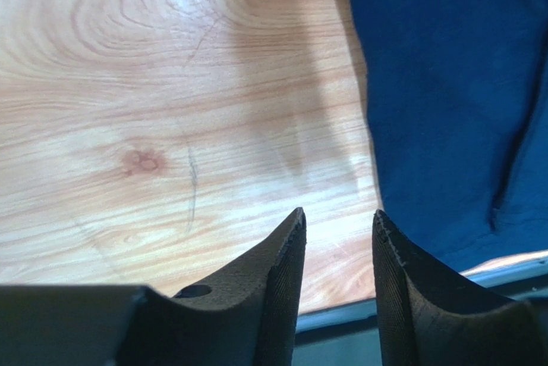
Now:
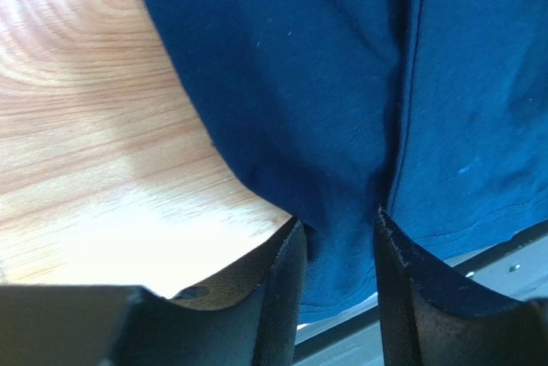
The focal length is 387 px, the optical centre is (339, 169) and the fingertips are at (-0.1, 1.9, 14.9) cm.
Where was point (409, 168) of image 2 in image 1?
[542, 127]
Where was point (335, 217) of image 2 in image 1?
[457, 177]
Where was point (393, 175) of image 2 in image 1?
[524, 133]
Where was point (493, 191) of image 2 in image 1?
out of view
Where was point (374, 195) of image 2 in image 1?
[503, 155]
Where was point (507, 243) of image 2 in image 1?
out of view
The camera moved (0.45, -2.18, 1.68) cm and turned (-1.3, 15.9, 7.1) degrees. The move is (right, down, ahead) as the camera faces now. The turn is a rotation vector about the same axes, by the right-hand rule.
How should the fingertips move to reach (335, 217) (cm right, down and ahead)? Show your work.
Match in image 1: (457, 177)
Lens distortion: small
Corrected for the turn = (457, 177) rotated by (1.3, -15.9, -7.1) degrees = (346, 161)
Disparity in y = 161 − 217 = -56 px
Pixels from centre = 161 − 169 = -8 px
Depth = (focal length × move down − pixels from centre × move ahead) ÷ disparity = (387 × (-2.18) − (-8) × 1.68) ÷ (-56) = (-843.66 − (-13.44)) ÷ (-56) = -830.22 ÷ (-56) = 14.8 cm
Right of the camera = (x − centre x) × depth ÷ focal length = (335 − 339) × 14.8 ÷ 387 = -0.2 cm
Down from the camera = (y − centre y) × depth ÷ focal length = (217 − 169) × 14.8 ÷ 387 = 1.8 cm
From the fingertips = (right, down, depth) − fingertips = (-0.2, 1.8, 14.8) − (-0.1, 1.9, 14.9) = (-0.1, -0.1, -0.1) cm
Between the fingers? yes
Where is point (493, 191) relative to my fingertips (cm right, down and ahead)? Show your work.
Match in image 1: out of view, so can't triangulate
Depth ≈ 18.4 cm
Right of the camera = (x − centre x) × depth ÷ focal length = (493 − 339) × 18.4 ÷ 387 = 7.3 cm
Down from the camera = (y − centre y) × depth ÷ focal length = (191 − 169) × 18.4 ÷ 387 = 1.0 cm
From the fingertips = (right, down, depth) − fingertips = (7.3, 1.0, 18.4) − (-0.1, 1.9, 14.9) = (7.4, -0.9, 3.5) cm
Between the fingers? no
